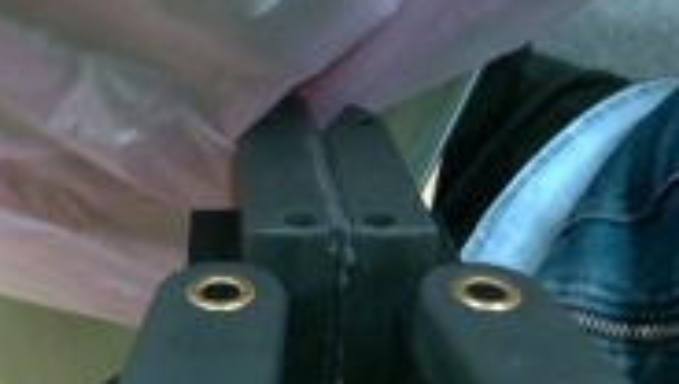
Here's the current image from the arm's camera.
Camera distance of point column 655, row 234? roughly 299 mm
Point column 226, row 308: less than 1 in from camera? no
